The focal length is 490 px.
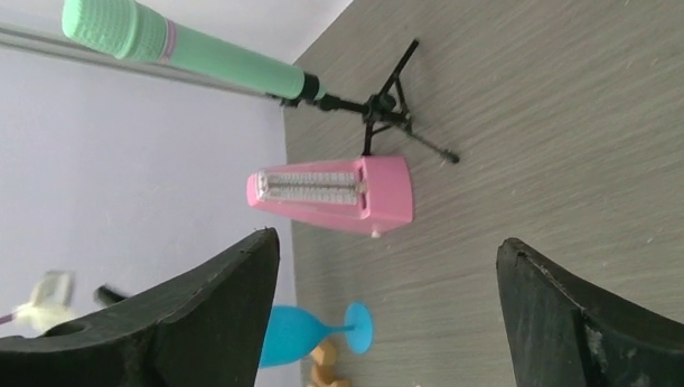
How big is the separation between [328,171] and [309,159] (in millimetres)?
288

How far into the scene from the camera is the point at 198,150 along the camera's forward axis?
97.4 centimetres

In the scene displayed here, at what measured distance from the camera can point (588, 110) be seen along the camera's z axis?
427mm

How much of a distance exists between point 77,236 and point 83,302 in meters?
0.106

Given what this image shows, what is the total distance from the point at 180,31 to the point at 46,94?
0.588m

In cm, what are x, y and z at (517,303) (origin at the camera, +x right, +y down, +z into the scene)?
(4.6, 2.9, 12.2)

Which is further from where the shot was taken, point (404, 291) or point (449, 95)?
point (404, 291)

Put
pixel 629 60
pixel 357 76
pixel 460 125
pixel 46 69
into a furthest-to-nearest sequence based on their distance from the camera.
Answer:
pixel 46 69 → pixel 357 76 → pixel 460 125 → pixel 629 60

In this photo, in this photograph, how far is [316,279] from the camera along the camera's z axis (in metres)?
0.843

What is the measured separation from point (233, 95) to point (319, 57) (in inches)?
9.82

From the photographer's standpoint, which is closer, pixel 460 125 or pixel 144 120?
pixel 460 125

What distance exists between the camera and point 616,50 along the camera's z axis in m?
0.408

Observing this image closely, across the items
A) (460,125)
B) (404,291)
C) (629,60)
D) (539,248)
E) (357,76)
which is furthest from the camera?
(357,76)

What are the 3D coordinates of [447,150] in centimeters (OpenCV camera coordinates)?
(12.8, -5.2, 57.6)

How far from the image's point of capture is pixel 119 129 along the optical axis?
2.972 ft

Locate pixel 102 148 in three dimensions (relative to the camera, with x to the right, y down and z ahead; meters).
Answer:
(-0.411, -0.078, 0.881)

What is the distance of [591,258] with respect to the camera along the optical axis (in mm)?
414

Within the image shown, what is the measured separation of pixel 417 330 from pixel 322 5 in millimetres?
559

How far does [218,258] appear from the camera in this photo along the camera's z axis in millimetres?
126

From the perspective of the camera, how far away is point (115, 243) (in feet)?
2.785

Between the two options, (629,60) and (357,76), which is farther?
(357,76)

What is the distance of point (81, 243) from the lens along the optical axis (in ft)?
2.695
